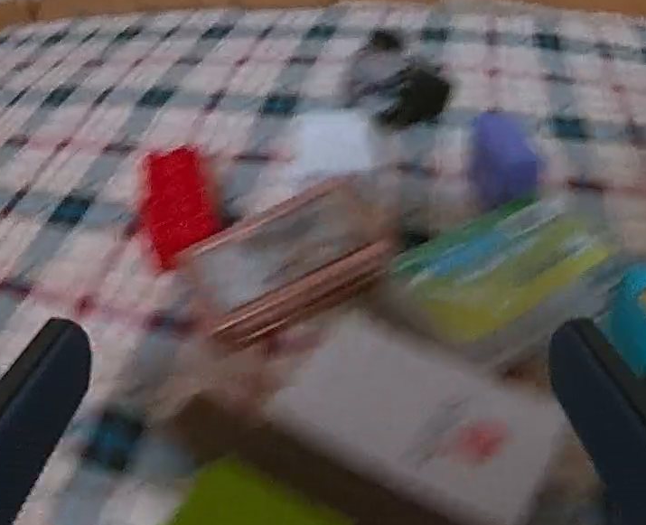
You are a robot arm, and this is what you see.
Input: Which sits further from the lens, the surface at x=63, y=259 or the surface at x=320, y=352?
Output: the surface at x=63, y=259
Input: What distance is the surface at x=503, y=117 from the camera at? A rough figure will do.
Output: about 223 mm
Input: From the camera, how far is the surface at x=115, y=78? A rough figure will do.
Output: about 356 mm
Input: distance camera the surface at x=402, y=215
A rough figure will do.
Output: about 240 mm
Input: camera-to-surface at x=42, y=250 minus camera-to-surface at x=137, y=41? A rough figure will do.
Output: about -168 mm
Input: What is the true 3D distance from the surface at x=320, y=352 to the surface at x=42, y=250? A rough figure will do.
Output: about 156 mm
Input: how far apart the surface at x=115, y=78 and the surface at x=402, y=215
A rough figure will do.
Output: about 242 mm
